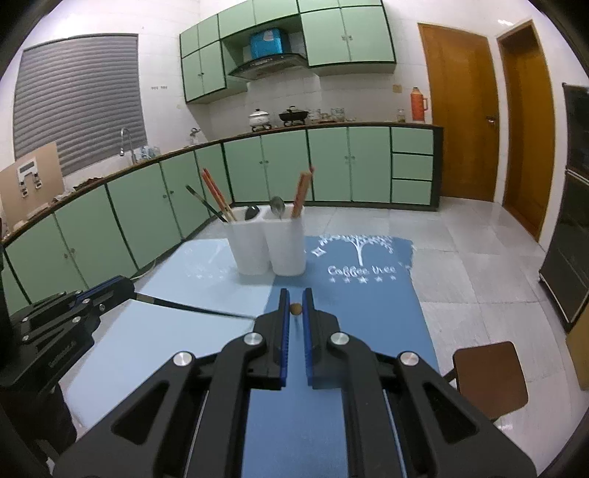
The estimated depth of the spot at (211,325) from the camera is 0.34 metres.
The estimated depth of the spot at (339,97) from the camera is 2.01 metres.
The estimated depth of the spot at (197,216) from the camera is 1.93 metres.
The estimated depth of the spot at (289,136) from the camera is 1.91 metres.
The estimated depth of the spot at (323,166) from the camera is 1.95 metres.
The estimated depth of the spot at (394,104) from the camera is 1.85 metres.
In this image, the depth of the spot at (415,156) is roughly 1.60 metres.
